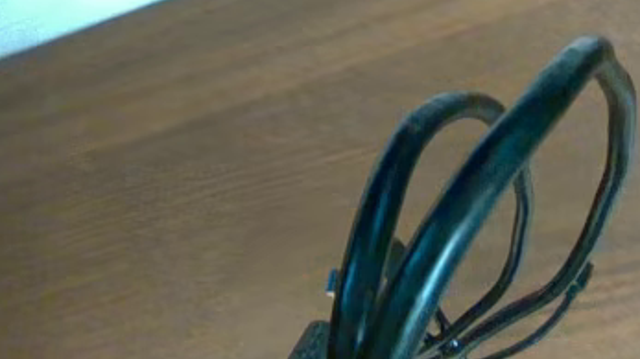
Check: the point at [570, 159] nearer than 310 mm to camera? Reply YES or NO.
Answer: NO.
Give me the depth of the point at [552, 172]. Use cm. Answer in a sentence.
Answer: From the viewpoint of this photo, the point at [552, 172] is 50 cm away.
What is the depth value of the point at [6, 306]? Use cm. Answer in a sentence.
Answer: The distance between the lens and the point at [6, 306] is 61 cm.
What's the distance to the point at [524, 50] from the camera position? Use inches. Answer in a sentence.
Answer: The distance between the lens and the point at [524, 50] is 21 in.
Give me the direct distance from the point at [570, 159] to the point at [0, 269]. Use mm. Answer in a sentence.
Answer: From the point at [570, 159] to the point at [0, 269] it is 551 mm.
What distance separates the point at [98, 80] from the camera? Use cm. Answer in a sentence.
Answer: The z-distance from the camera to the point at [98, 80] is 65 cm.
